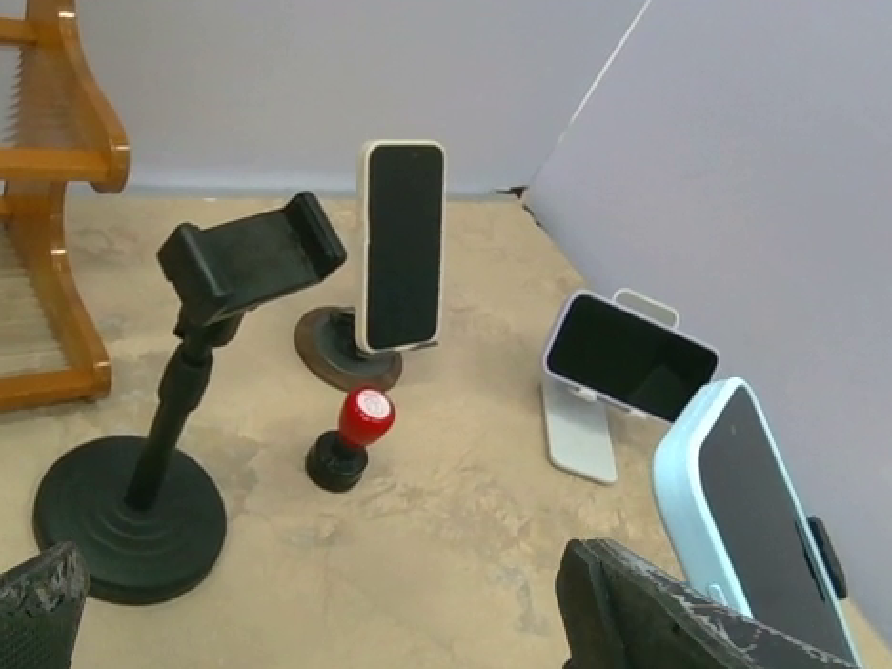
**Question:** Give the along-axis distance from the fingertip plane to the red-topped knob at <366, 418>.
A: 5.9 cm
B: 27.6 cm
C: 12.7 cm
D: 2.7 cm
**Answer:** B

